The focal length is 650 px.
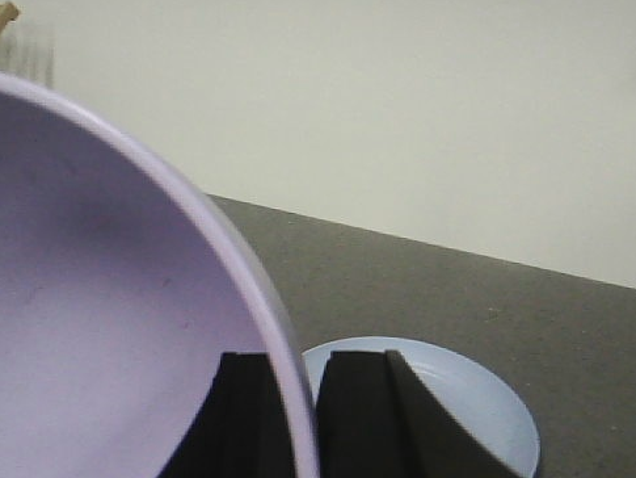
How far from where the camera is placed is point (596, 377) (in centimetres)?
65.0

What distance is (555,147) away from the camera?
0.808 m

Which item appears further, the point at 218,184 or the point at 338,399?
the point at 218,184

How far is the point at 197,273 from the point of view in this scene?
0.443ft

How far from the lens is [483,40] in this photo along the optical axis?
2.628ft

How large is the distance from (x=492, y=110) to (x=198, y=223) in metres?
0.785

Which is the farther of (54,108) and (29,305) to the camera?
(29,305)

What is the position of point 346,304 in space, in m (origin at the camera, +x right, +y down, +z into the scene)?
(0.033, 0.075, 0.751)

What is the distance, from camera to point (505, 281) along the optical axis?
32.45 inches

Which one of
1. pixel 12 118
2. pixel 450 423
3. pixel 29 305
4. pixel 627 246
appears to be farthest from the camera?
pixel 627 246

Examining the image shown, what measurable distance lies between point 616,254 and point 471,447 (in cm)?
81.7

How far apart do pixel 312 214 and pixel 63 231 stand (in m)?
0.849

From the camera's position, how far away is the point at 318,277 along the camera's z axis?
2.651ft

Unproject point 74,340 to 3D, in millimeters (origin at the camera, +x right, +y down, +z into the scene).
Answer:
(-58, 24, 154)

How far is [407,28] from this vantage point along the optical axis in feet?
2.740

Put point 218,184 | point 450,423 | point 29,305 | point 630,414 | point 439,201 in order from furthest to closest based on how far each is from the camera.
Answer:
point 218,184 > point 439,201 > point 630,414 > point 29,305 > point 450,423

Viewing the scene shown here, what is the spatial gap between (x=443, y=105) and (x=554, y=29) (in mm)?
157

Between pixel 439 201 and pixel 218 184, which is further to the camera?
pixel 218 184

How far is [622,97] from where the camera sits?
0.758 meters

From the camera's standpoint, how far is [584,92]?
2.537 feet

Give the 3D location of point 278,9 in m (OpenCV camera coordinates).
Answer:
(-0.055, -0.319, 0.900)

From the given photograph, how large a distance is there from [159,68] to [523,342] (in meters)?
0.681

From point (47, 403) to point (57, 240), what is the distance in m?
0.042
